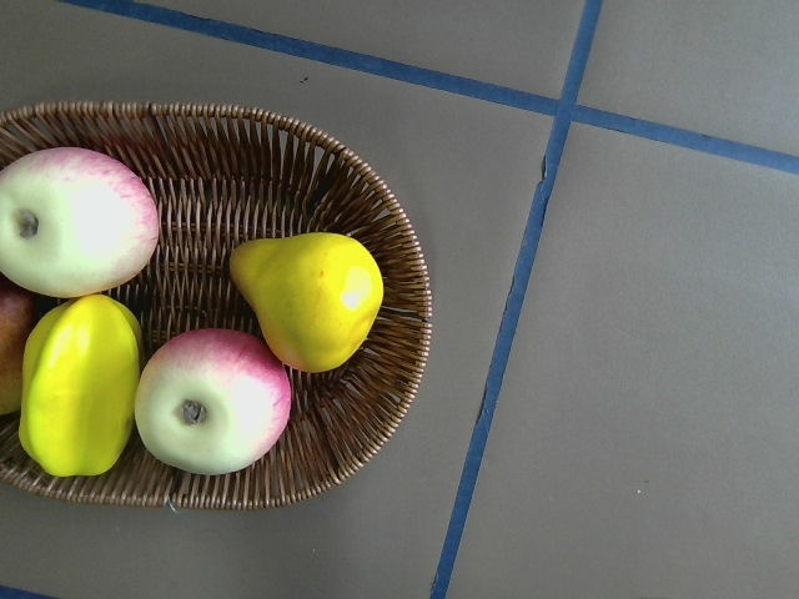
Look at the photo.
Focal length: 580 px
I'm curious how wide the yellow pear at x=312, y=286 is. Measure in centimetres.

7.0

